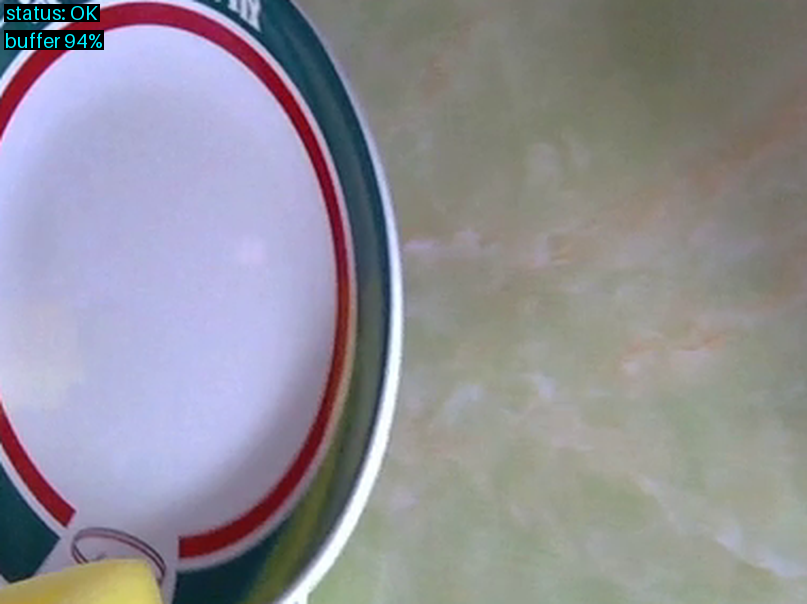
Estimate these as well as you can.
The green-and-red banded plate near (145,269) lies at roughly 8.6 inches from the camera.
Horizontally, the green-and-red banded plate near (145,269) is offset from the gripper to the left.
